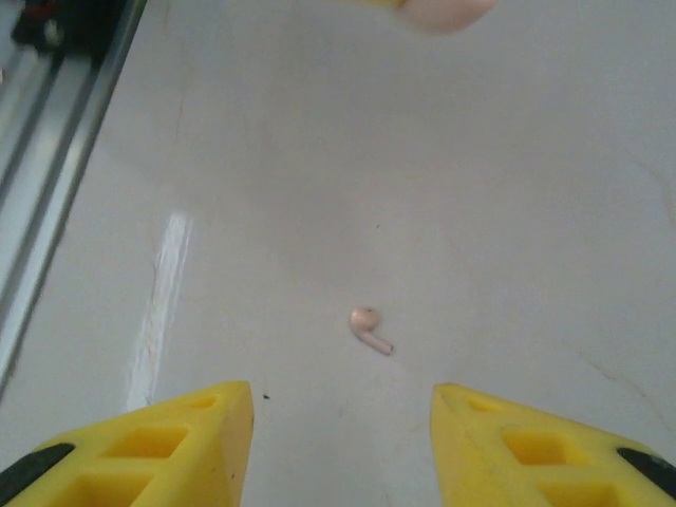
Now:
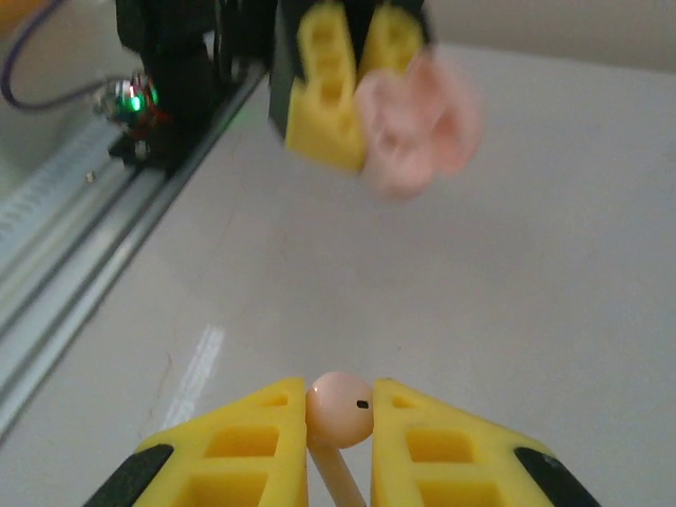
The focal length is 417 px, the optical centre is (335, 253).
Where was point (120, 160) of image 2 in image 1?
[32, 48]
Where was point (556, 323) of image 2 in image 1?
[523, 177]
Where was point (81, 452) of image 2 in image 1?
[96, 360]
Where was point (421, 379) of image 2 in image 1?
[402, 247]
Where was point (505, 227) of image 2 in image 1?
[472, 82]
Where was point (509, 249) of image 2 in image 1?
[477, 106]
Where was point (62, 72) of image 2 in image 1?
out of view
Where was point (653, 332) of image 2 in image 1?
[610, 174]
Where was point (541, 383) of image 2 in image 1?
[510, 236]
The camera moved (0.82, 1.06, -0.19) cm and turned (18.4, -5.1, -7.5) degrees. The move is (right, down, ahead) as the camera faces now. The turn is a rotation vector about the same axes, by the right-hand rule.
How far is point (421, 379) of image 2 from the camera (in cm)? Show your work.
In image 1: (402, 247)
Lens distortion: small
With the camera's turn undone = (402, 247) rotated by (-18.4, 5.1, 7.5) degrees = (437, 398)
Parallax in y = 398 - 379 = 19 px
Pixels from centre = 398 - 253 = 145 px
Depth = (focal length * move down - pixels from centre * move ahead) / parallax = (417 * 1.06 - 145 * (-0.19)) / 19 = (442.02 - (-27.55)) / 19 = 469.57 / 19 = 24.7 cm
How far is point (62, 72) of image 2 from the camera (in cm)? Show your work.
In image 1: out of view, so can't triangulate
Depth by eye ≈ 48.2 cm
